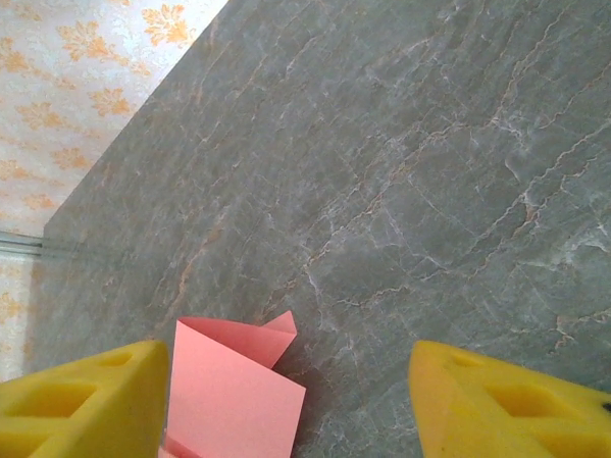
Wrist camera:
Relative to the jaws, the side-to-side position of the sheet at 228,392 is 4 centimeters to the left.
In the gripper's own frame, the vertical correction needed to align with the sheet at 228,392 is 14 centimeters down.
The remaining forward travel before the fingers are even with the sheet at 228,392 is 11 centimeters.
